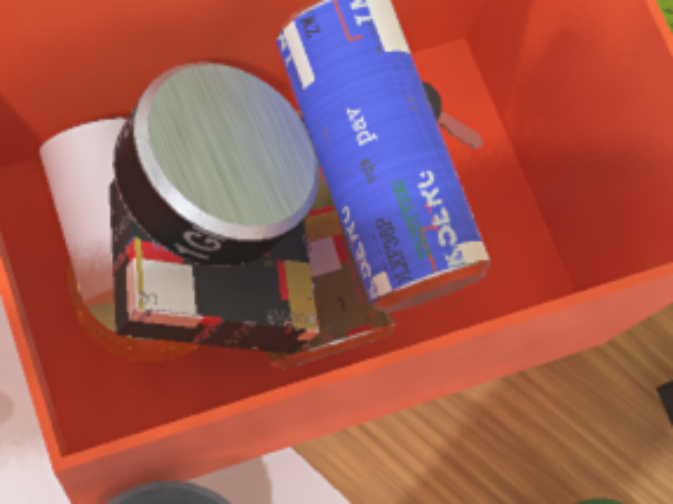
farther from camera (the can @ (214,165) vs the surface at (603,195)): The surface at (603,195)
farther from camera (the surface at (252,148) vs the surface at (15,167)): The surface at (15,167)
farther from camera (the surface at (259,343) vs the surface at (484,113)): The surface at (484,113)
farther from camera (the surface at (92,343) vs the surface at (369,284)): The surface at (92,343)
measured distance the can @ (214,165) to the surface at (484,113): 25.1 centimeters
